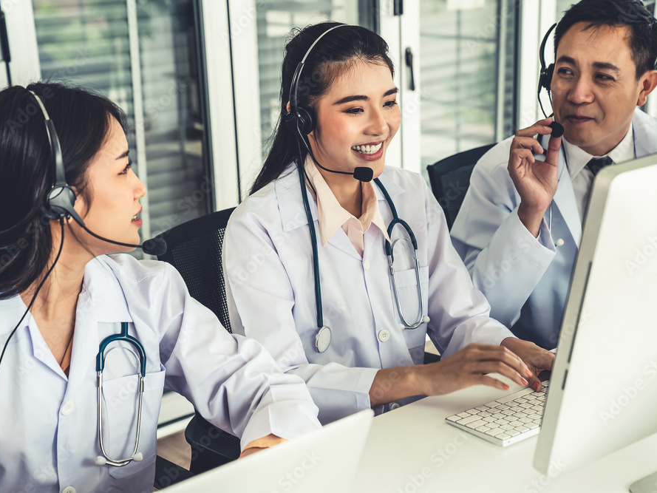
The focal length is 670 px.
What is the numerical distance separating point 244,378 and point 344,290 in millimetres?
369

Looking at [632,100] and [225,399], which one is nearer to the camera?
[225,399]

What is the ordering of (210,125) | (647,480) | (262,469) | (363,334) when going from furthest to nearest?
(210,125), (363,334), (647,480), (262,469)

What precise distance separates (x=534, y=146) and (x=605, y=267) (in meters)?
1.04

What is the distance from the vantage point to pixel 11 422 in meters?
1.06

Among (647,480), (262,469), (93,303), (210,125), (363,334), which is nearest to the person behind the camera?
(262,469)

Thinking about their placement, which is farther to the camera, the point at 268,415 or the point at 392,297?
the point at 392,297

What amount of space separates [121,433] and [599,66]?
135 centimetres

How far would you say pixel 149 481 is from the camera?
1.22 metres

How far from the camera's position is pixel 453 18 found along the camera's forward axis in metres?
3.23

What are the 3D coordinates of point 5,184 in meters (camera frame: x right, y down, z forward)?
(-0.50, -0.10, 1.03)

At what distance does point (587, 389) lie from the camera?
27.7 inches

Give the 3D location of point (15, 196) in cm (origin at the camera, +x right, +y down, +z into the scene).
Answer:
(-48, -8, 103)

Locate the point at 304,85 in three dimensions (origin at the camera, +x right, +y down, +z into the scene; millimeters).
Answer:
(-54, -359, 1486)

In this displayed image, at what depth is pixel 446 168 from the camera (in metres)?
1.85

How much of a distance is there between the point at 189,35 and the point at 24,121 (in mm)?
1492

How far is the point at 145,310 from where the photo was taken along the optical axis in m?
1.19

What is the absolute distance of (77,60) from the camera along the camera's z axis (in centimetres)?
220

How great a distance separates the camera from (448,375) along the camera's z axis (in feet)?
3.95

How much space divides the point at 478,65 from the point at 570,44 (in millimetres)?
1818

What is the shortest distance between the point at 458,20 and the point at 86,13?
181 cm

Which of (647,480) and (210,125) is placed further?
(210,125)

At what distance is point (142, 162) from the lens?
7.92 ft
